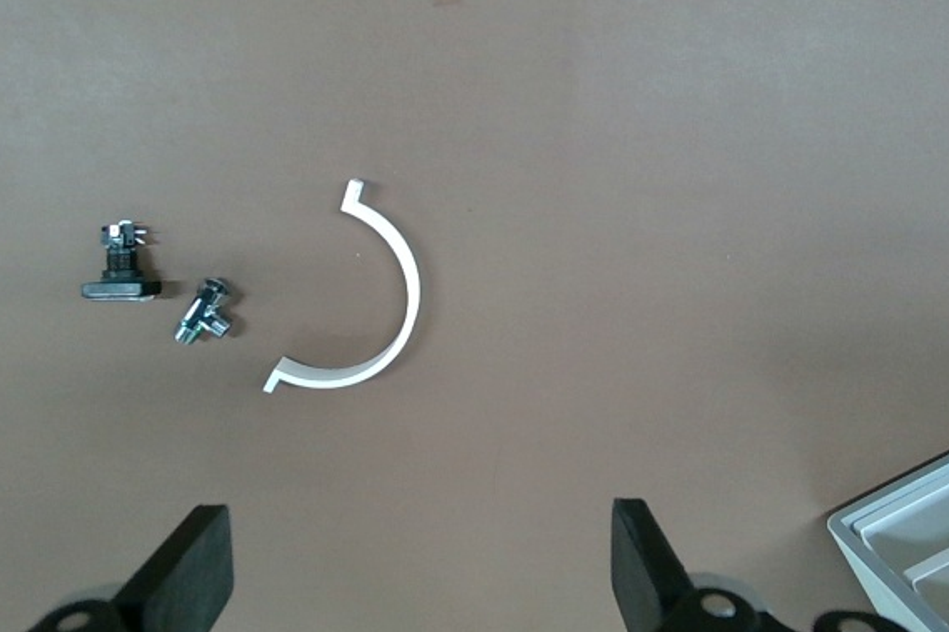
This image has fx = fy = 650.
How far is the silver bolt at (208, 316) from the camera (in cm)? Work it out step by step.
True size ≈ 3.5 cm
Edge pixels: (191, 306), (228, 327)
Size in the image = sqrt((228 - 191)^2 + (327 - 306)^2) = 43 px
Distance from the camera = focal length * true size / size in the image = 650 * 3.5 / 43 = 52.9 cm
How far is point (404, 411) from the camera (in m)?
0.567
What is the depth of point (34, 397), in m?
0.570
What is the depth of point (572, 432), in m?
0.569
